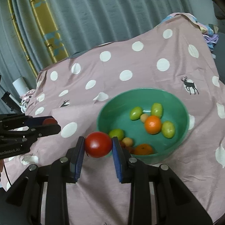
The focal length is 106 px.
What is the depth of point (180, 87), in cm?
32.6
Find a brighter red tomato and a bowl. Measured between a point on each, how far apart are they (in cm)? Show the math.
Brighter red tomato: at (98, 144), depth ≈ 10.5 cm
Bowl: at (183, 110), depth ≈ 17.5 cm
Gap in the image plane ≈ 18.6 cm
Depth gap = 17.5 - 10.5 = 7.0 cm
Total distance = √(gap in the image plane² + depth gap²) = √(18.6² + 7.0²) = 19.9 cm
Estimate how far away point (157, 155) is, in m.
0.130
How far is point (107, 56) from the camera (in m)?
0.556
